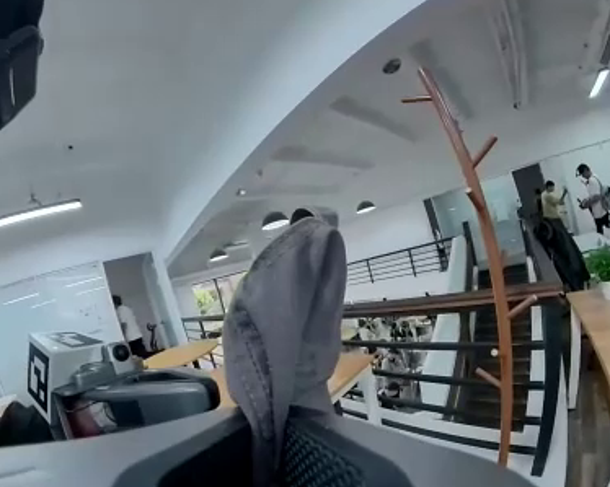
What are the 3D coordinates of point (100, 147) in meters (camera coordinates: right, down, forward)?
(-2.665, -1.422, 2.634)

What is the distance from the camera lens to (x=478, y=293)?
0.88 m

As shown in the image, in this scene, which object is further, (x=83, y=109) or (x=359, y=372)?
(x=83, y=109)

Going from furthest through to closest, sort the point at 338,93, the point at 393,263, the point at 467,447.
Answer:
the point at 393,263
the point at 338,93
the point at 467,447

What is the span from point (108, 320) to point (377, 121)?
5655 millimetres

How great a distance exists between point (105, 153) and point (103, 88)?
3.721 feet

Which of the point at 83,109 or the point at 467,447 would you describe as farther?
the point at 83,109

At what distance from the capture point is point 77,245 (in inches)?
118.19

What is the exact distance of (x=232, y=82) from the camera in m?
1.79

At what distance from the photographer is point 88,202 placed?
3190mm

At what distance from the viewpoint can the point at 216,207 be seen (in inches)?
94.76

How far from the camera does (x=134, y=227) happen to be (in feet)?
11.89

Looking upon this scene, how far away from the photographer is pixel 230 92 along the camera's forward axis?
1823 mm

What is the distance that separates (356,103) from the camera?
3721mm

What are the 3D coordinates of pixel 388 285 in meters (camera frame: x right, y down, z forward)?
(2.561, 1.227, 7.308)

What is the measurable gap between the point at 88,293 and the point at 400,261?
7.39 metres

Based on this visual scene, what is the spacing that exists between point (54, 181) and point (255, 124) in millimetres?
3447
